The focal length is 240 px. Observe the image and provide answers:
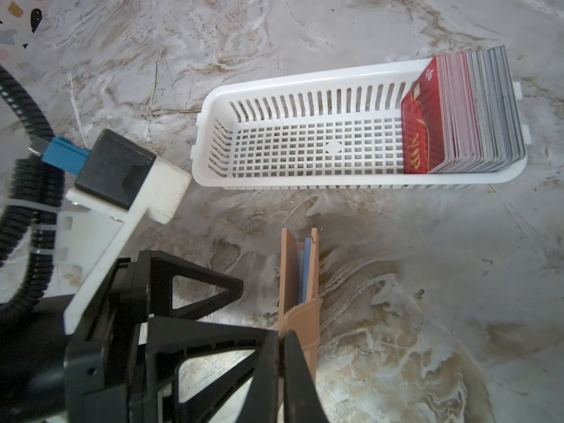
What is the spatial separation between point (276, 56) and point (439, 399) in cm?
35.5

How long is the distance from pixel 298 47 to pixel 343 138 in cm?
13.4

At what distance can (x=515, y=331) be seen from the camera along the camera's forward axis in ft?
0.58

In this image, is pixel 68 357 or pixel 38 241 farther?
pixel 38 241

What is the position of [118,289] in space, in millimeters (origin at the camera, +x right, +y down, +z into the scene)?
(-90, 40, 130)

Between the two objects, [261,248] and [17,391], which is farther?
[261,248]

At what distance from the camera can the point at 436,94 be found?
0.591ft

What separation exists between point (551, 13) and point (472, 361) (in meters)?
0.31

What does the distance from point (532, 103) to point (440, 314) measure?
7.66 inches

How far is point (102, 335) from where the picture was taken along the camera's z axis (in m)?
0.10

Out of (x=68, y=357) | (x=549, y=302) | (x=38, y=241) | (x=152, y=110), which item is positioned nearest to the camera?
(x=68, y=357)

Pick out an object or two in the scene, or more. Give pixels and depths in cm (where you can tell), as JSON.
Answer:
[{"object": "basket", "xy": [278, 182]}, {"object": "table", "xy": [460, 292], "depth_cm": 19.0}]

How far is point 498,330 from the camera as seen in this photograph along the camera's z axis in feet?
0.58

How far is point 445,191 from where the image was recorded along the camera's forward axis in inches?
8.32

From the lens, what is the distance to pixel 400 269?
20.4cm

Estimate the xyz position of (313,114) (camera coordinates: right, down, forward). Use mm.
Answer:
(35, -101, 263)

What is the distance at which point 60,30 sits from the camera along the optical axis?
43.4 cm

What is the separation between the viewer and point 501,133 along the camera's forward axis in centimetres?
16.0
